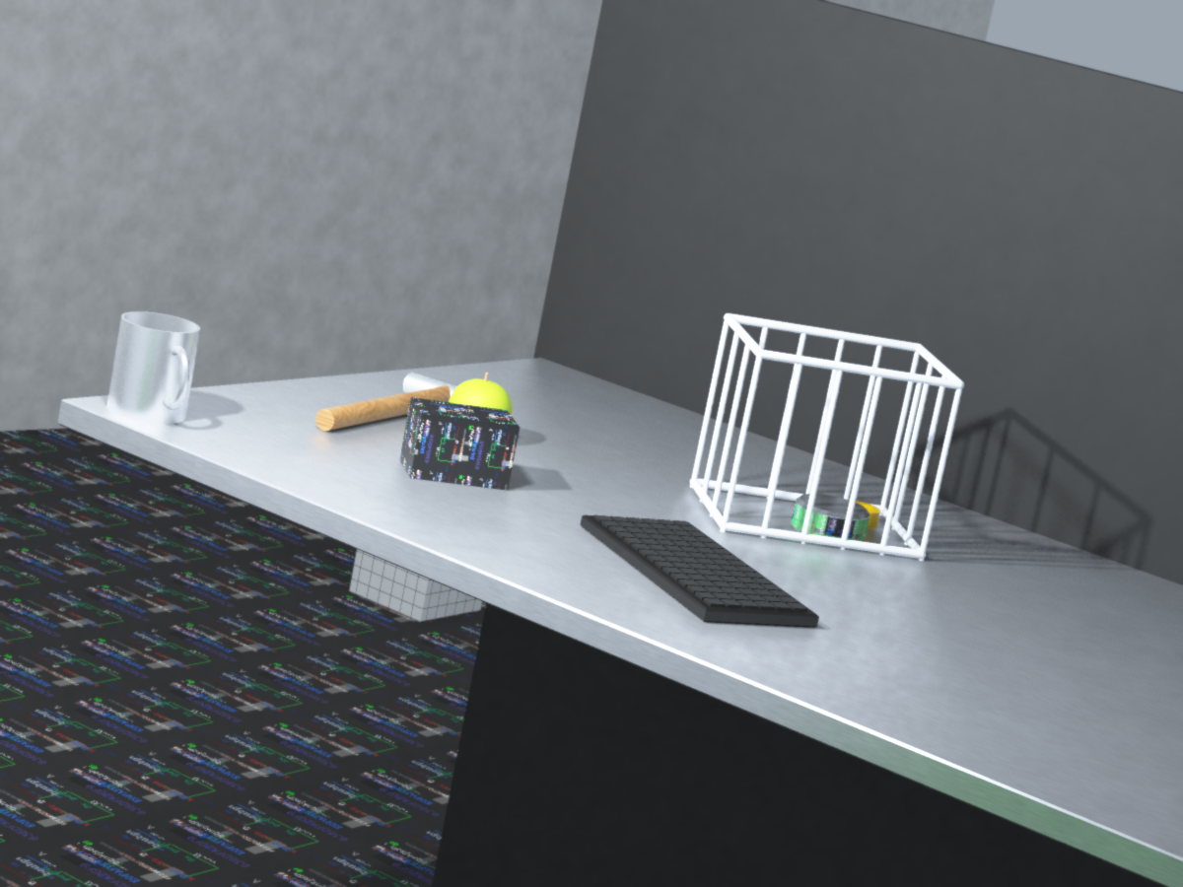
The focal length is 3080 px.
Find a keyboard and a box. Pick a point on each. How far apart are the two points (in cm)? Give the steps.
Keyboard: pixel (698, 572), depth ≈ 315.0 cm
Box: pixel (459, 443), depth ≈ 335.7 cm
Gap in the image plane ≈ 28.5 cm
Depth gap = 335.7 − 315.0 = 20.7 cm
Total distance = √(gap in the image plane² + depth gap²) = √(28.5² + 20.7²) = 35.2 cm
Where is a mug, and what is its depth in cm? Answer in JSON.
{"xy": [153, 368], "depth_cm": 335.7}
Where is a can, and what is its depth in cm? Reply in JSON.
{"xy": [830, 516], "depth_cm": 342.5}
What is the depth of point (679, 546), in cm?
323.1
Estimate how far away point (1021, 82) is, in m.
3.632
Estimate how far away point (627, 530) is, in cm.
325.7
